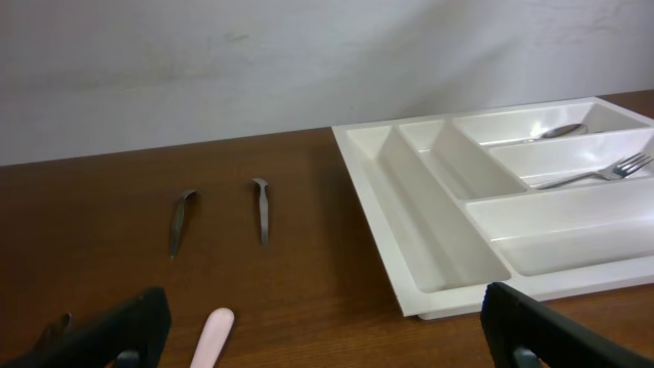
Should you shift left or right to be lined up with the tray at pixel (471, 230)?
right
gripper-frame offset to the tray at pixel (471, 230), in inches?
right: 5.1 / down: 3.8 / forward: 7.1
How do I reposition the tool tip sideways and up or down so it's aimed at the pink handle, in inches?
left: 3.6 / down: 6.0
